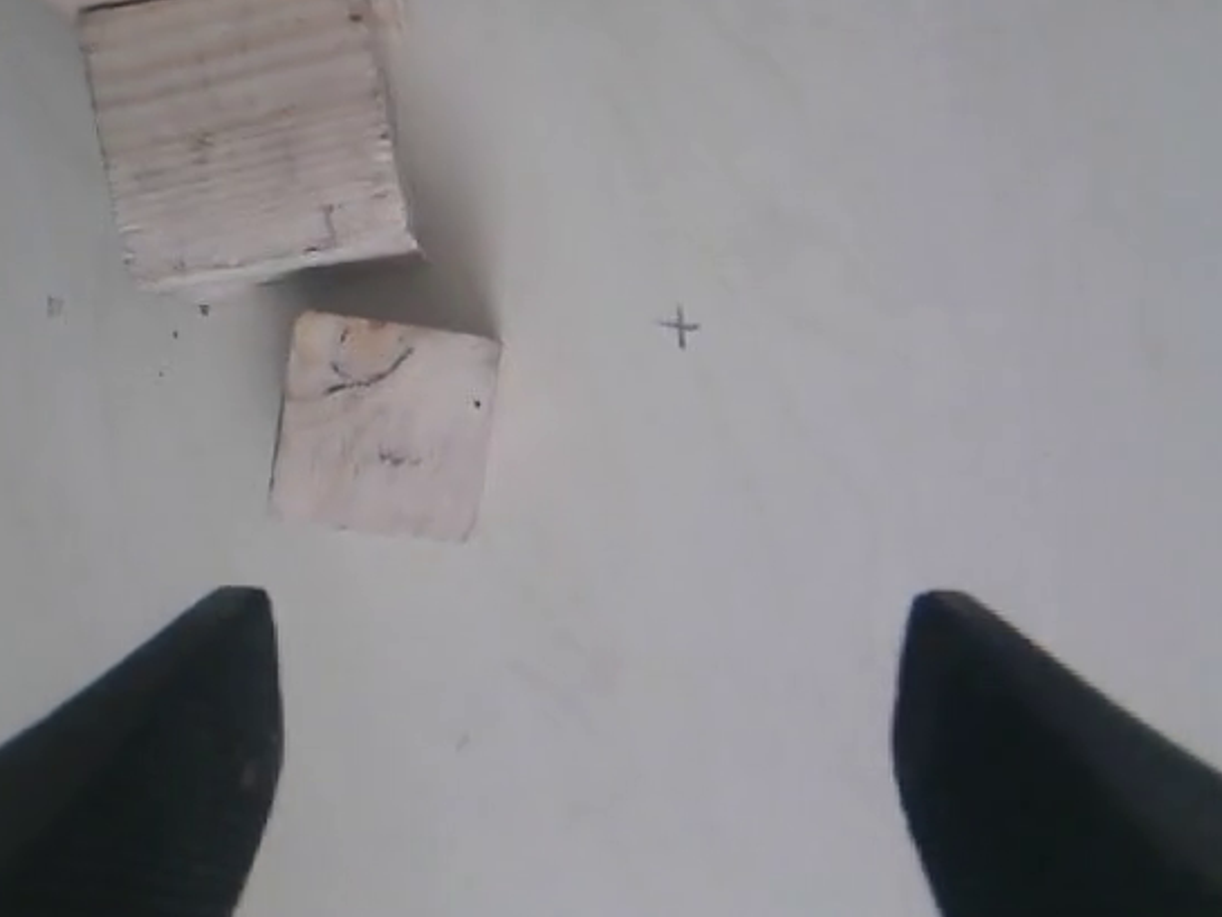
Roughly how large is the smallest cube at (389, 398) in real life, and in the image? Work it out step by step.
Physical size ≈ 3.8 cm
Endpoints: (371, 532), (399, 326)
Apparent size = sqrt((399 - 371)^2 + (532 - 326)^2) = 208 px
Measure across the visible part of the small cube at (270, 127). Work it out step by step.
Physical size ≈ 4.9 cm
Endpoints: (106, 159), (386, 106)
Apparent size = sqrt((386 - 106)^2 + (159 - 106)^2) = 285 px
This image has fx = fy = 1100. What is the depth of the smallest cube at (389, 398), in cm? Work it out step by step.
Distance = focal length * physical size / apparent size = 1100 * 3.8 / 208 = 20.1 cm
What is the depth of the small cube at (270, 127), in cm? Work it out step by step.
Distance = focal length * physical size / apparent size = 1100 * 4.9 / 285 = 18.9 cm
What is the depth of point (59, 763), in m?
0.082
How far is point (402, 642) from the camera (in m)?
0.244
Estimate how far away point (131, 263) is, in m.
0.194
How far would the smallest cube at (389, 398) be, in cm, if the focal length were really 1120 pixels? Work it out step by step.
Distance = focal length * physical size / apparent size = 1120 * 3.8 / 208 = 20.5 cm
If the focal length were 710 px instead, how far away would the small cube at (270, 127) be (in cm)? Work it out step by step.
Distance = focal length * physical size / apparent size = 710 * 4.9 / 285 = 12.2 cm
